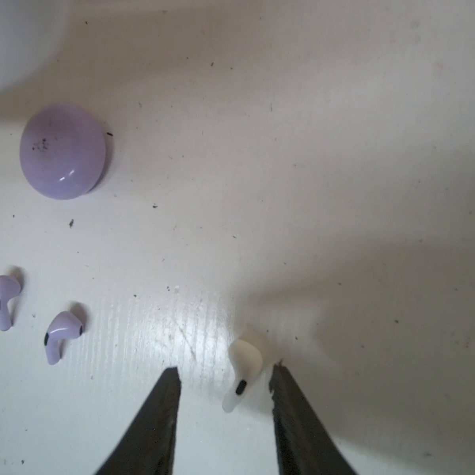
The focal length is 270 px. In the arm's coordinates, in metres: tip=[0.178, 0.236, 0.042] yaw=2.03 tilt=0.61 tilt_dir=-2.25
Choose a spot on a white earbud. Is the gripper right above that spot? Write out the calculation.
White earbud: at (245, 357)
Where the gripper would land: (242, 349)
Gap right in the image ≈ 0.001 m
Gap up in the image ≈ -0.003 m
Image right, in the arm's axes = (cos(yaw), sin(yaw)) = (cos(2.03), sin(2.03)) = (-0.443, 0.896)
Image up, in the arm's axes = (-sin(yaw), cos(yaw)) = (-0.896, -0.443)
Move = gap right × image right + gap up × image up = 0.001 × (-0.443, 0.896) + (-0.003) × (-0.896, -0.443) = (0.002, 0.002) m
New position = tip + move = (0.178, 0.236) + (0.002, 0.002) = (0.180, 0.238) m
Distance to move = √(0.002² + 0.002²) = 0.003 m
Lined up (within 0.02 m)? 0.003 < 0.02, so yes
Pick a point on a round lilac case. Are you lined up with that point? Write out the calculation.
Round lilac case: at (63, 151)
Where the gripper would land: (242, 349)
Gap right in the image ≈ -0.084 m
Gap up in the image ≈ 0.091 m
Image right, in the arm's axes = (cos(yaw), sin(yaw)) = (cos(2.03), sin(2.03)) = (-0.443, 0.896)
Image up, in the arm's axes = (-sin(yaw), cos(yaw)) = (-0.896, -0.443)
Move = gap right × image right + gap up × image up = -0.084 × (-0.443, 0.896) + 0.091 × (-0.896, -0.443) = (-0.044, -0.116) m
New position = tip + move = (0.178, 0.236) + (-0.044, -0.116) = (0.134, 0.120) m
Distance to move = √((-0.044)² + (-0.116)²) = 0.124 m
Lined up (within 0.02 m)? 0.124 ≥ 0.02, so no
